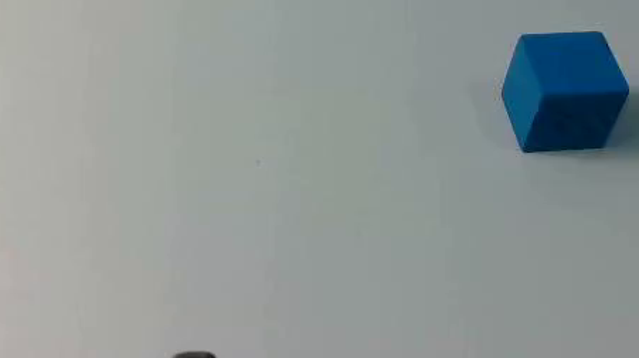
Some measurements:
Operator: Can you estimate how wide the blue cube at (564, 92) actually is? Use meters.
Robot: approx. 0.076 meters
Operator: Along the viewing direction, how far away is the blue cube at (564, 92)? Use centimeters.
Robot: approx. 49.0 centimeters
